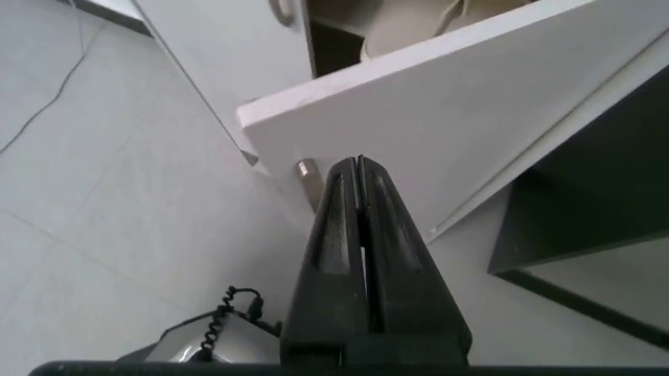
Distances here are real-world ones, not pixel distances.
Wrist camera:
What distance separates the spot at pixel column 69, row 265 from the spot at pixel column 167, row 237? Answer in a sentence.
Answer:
I'd say 0.32 m.
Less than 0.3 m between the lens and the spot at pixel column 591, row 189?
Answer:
no
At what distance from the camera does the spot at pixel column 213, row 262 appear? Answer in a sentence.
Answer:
It's roughly 1.03 m from the lens.
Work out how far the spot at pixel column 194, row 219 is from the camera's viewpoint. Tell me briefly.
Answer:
Depth: 1.06 m.
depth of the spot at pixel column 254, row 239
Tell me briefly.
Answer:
About 1.05 m from the camera.
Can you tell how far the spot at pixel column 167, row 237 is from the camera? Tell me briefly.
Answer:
Approximately 1.06 m.
